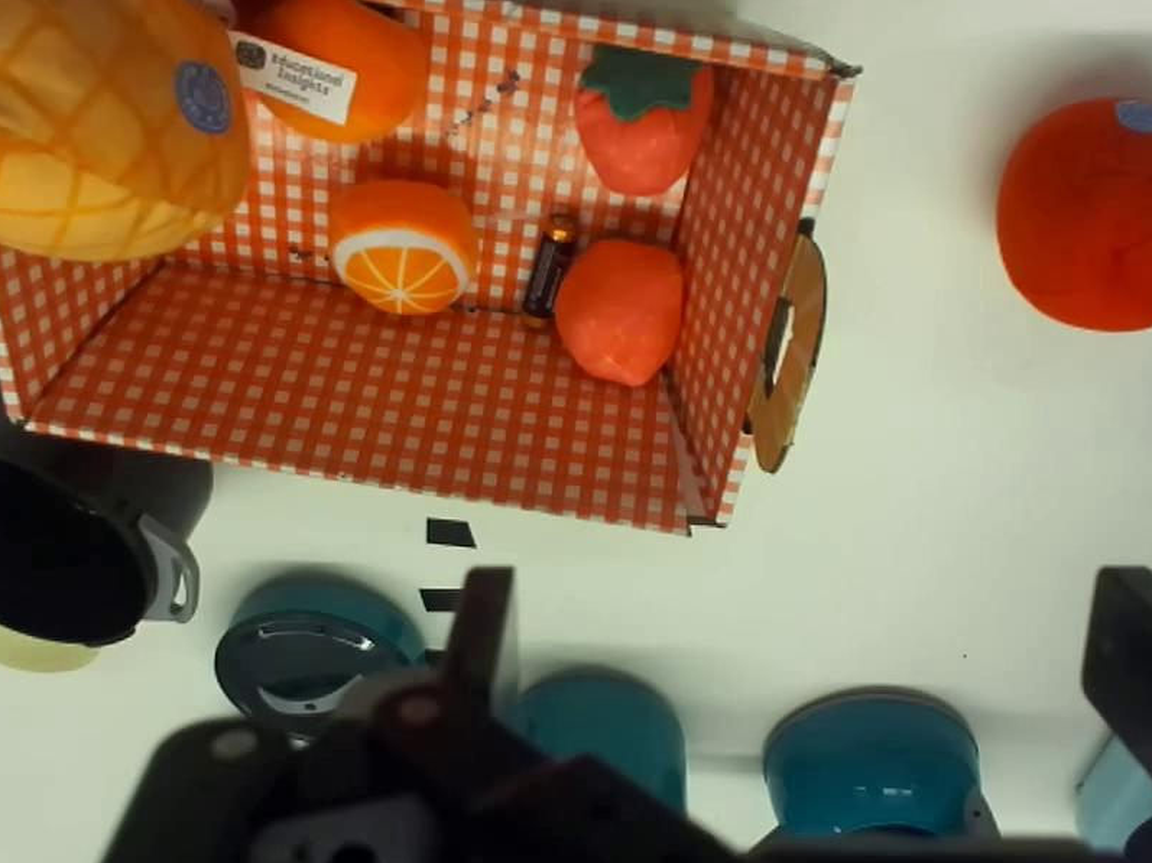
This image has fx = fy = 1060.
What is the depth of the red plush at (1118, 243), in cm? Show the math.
True span ≈ 7.9 cm
Opposite edges: (1118, 97), (1118, 331)
Span in the image = 331 - 97 = 234 px
Distance from the camera = focal length · true span / span in the image = 1060 · 7.9 / 234 = 35.8 cm
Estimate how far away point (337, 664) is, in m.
0.577
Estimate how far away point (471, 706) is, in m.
0.117
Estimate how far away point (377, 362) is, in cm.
42.5
